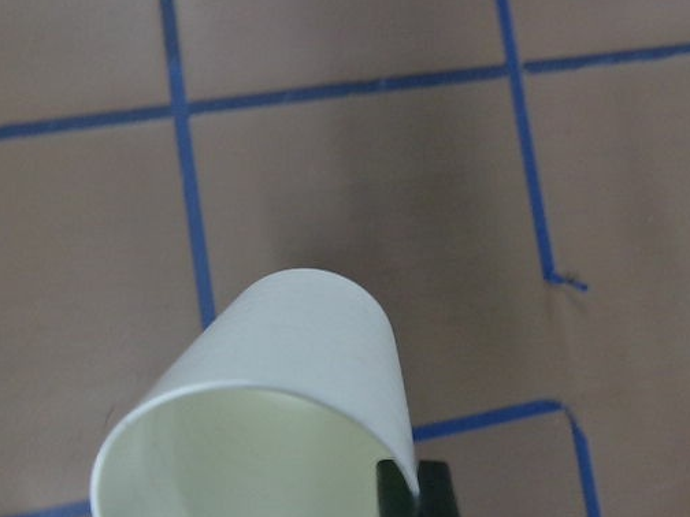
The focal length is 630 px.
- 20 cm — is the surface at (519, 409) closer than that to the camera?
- No.
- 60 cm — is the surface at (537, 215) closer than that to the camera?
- Yes.
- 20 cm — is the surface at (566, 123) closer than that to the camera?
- No.
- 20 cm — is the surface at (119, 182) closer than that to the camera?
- No.
